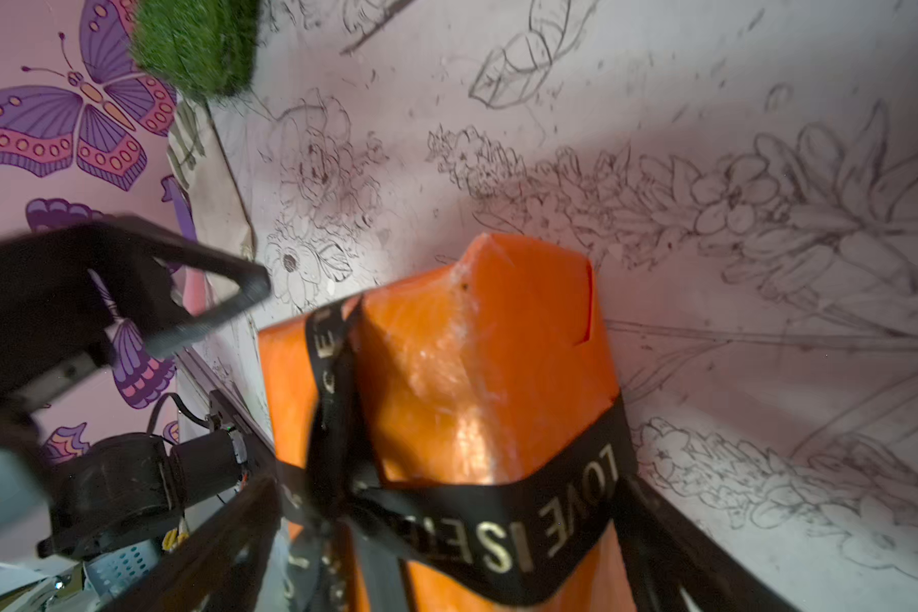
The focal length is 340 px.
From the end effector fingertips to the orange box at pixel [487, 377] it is 3.9 centimeters.
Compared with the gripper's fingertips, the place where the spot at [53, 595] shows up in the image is lower.
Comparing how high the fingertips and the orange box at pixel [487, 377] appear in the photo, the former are lower.
